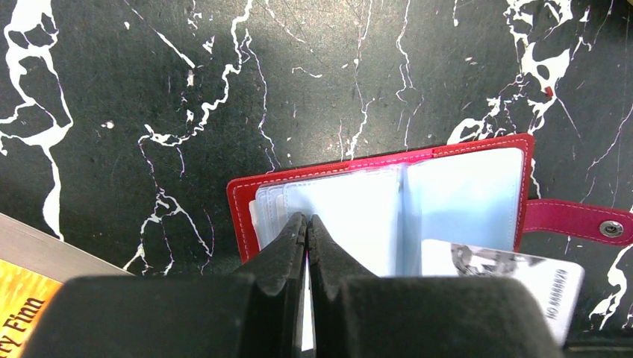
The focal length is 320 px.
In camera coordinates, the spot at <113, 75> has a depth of 0.124 m.
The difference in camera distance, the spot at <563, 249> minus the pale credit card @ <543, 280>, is 0.091 m.
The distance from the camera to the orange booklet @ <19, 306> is 0.129 m.
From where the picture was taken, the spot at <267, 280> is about 0.075 m away.
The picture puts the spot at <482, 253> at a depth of 0.123 m.
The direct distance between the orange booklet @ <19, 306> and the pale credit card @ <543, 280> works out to 0.204 m.
